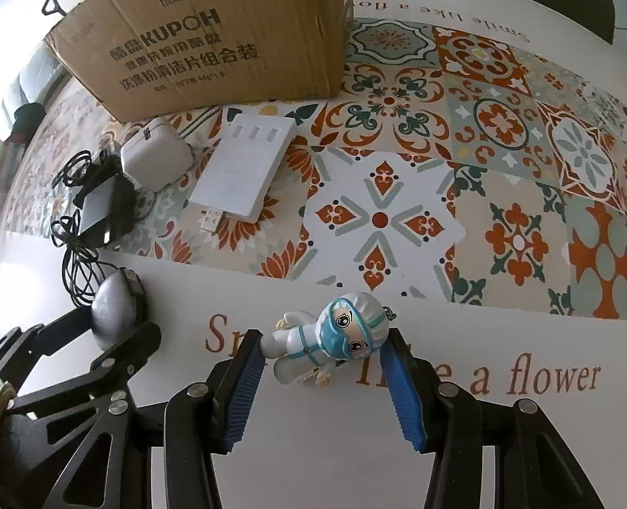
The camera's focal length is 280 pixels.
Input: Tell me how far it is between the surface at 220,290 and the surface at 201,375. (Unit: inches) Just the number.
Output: 2.2
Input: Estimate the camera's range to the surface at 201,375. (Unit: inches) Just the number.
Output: 6.1
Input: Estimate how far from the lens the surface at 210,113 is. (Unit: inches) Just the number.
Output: 8.4
